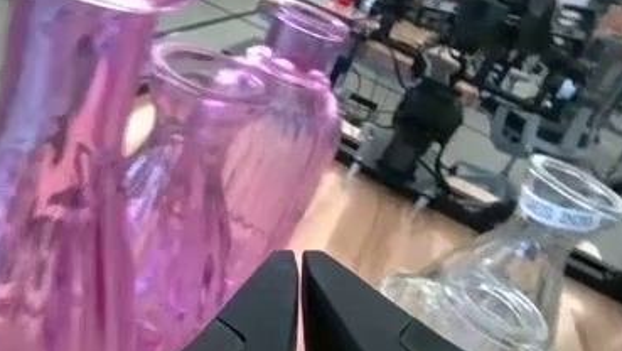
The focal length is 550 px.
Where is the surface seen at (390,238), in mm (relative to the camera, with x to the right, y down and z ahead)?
(96, 79, 692)

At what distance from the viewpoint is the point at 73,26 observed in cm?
8.3

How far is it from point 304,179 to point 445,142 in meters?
0.619

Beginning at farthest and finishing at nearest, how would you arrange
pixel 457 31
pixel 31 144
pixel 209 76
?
pixel 457 31
pixel 209 76
pixel 31 144

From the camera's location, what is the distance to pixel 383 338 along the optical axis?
2.78 inches

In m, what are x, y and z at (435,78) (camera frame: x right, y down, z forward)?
(0.166, -0.131, 0.761)

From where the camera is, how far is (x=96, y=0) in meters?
0.080

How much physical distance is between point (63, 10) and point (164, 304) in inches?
4.61

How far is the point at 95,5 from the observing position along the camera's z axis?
0.265 feet

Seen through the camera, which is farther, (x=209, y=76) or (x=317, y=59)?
(x=317, y=59)

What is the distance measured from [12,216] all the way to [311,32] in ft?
0.445

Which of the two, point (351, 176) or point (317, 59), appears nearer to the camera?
point (317, 59)

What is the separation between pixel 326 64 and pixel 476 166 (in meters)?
3.612

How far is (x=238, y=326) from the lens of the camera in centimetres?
7.1

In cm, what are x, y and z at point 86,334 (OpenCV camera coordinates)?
(-4.8, 3.4, 11.1)

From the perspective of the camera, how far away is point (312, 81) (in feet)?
0.685

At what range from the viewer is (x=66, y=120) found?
0.300ft

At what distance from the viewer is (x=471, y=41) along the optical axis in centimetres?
62.4

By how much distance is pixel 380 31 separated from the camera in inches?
76.15

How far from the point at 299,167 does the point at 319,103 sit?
0.026m

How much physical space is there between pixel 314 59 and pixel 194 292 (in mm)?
96

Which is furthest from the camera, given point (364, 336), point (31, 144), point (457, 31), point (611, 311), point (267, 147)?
point (611, 311)

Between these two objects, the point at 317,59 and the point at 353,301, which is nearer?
the point at 353,301
